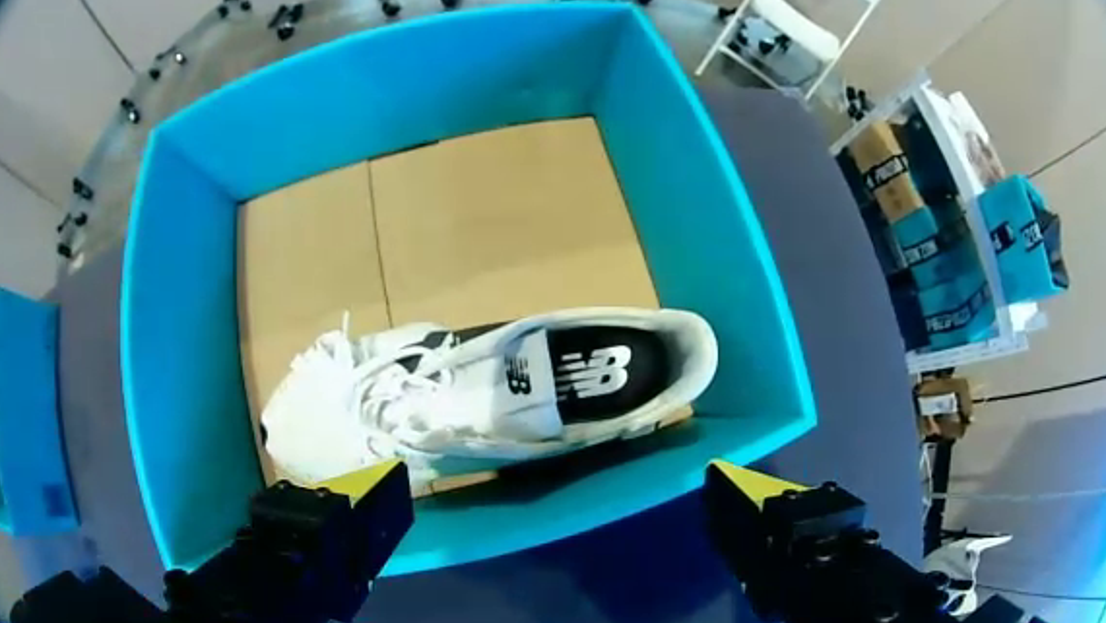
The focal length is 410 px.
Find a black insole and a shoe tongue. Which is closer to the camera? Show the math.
Black insole: pixel (612, 369), depth ≈ 26.3 cm
Shoe tongue: pixel (503, 393), depth ≈ 19.1 cm
Comparison: 19.1 < 26.3
Closer to the camera: shoe tongue
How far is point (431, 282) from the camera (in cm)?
30.4
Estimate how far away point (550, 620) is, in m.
0.263
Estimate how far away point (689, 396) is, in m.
0.200
